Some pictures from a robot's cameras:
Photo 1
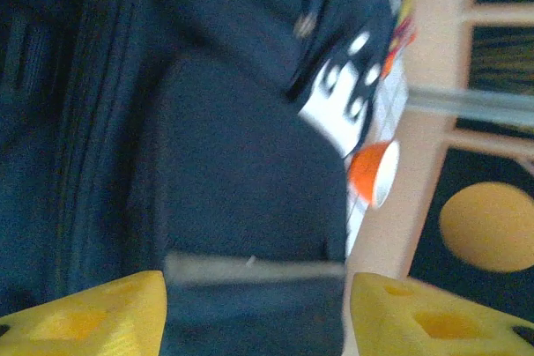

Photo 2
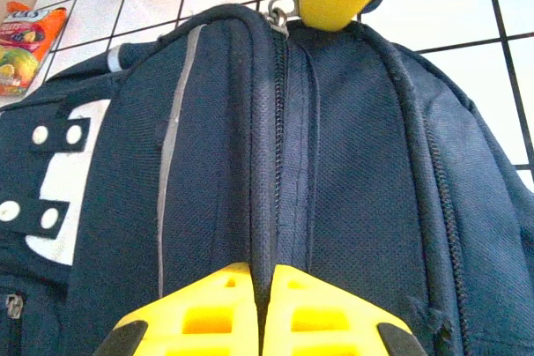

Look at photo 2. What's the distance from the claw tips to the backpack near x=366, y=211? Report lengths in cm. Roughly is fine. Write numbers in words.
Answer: Four centimetres.
